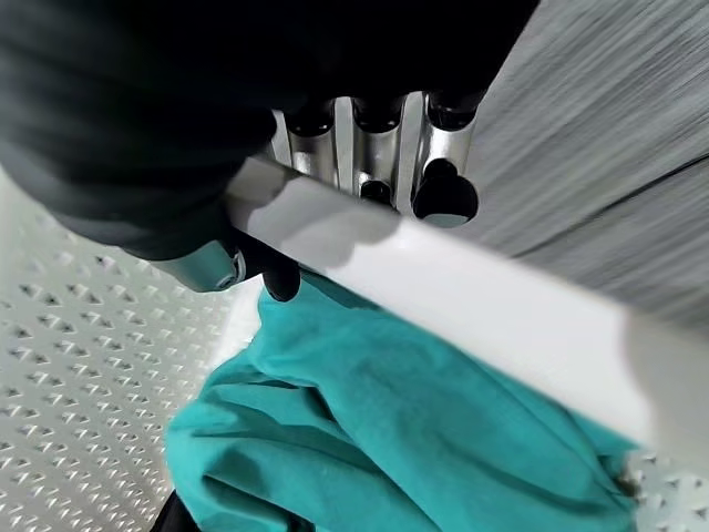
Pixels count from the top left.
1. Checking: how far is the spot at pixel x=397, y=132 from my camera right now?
4.4 in
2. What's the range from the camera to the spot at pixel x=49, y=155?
2.1 in
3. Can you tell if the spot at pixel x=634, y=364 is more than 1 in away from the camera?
Yes
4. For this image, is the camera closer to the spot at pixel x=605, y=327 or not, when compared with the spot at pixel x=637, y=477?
Yes
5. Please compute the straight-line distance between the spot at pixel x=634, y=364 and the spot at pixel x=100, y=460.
10.5 in
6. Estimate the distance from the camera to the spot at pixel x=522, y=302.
2.9 in
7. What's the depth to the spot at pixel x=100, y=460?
8.4 in
